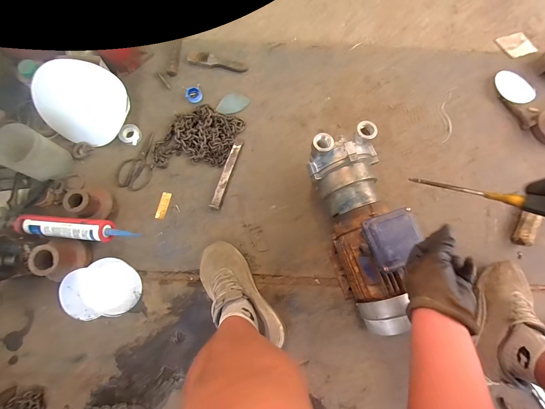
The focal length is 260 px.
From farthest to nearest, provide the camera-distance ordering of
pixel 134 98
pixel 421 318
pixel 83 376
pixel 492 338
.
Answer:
pixel 134 98 > pixel 83 376 > pixel 492 338 > pixel 421 318

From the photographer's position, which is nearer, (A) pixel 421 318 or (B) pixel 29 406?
(A) pixel 421 318

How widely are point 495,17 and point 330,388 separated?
1377 mm

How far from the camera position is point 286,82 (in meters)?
0.85

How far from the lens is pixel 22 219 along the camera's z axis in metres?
0.66

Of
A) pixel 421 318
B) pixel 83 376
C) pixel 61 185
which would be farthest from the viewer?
pixel 61 185

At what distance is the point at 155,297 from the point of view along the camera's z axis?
0.70m

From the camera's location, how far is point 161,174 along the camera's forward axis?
777 millimetres

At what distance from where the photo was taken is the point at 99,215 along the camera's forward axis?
0.71 meters

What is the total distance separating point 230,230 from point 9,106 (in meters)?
0.76

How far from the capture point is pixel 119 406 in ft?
2.16

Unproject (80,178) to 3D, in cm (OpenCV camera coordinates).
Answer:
(-55.4, -7.4, 76.4)

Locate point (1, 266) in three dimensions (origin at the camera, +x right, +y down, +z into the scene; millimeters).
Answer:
(-675, 155, 657)

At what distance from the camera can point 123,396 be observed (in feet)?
2.17

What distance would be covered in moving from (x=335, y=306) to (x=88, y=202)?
696 millimetres

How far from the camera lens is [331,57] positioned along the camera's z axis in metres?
0.89

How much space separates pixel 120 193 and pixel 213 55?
534 millimetres

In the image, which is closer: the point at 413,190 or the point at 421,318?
the point at 421,318

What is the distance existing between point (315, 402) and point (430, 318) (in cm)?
46.0

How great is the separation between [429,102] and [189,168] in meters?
0.80

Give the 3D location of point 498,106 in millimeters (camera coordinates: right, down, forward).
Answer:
(747, -325, 873)

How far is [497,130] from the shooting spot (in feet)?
2.79

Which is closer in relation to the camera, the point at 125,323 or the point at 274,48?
the point at 125,323
